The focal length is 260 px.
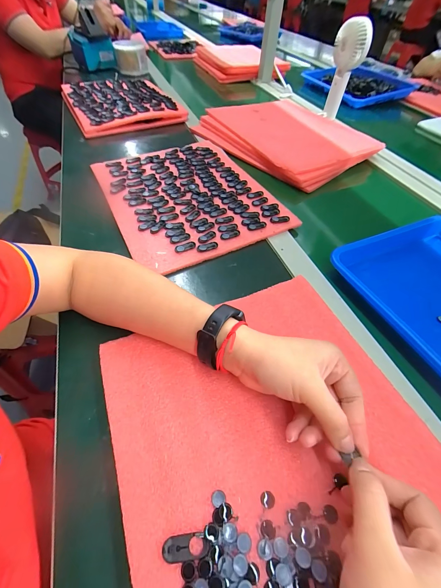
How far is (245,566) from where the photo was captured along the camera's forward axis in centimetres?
18.0

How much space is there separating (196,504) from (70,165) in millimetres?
621

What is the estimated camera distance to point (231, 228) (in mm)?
410

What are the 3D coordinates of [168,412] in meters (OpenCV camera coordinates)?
(-0.049, 0.110, 0.244)

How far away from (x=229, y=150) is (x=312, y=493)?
632 mm

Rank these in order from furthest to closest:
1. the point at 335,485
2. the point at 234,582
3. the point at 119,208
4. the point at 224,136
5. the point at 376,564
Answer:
1. the point at 224,136
2. the point at 119,208
3. the point at 335,485
4. the point at 234,582
5. the point at 376,564

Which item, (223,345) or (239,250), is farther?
(239,250)

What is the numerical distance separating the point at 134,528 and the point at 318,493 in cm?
14.4

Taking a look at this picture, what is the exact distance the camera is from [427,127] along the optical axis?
75.1 cm

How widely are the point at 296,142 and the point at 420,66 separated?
1.09 m

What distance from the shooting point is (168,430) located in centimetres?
23.5

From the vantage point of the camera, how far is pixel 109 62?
38.54 inches

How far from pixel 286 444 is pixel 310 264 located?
241 mm

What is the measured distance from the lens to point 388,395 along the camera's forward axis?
0.26 metres

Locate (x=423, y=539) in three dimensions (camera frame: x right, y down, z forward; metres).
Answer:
(0.120, 0.145, 0.155)

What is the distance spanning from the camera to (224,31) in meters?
1.56

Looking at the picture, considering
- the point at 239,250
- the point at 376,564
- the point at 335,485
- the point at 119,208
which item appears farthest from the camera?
the point at 119,208

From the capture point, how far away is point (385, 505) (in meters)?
0.16

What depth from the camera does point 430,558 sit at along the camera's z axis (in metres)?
0.14

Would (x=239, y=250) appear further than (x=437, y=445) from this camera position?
Yes

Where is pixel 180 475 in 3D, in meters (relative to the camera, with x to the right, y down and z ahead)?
(-0.033, 0.149, 0.216)

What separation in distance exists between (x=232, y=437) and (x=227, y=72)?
3.825 ft
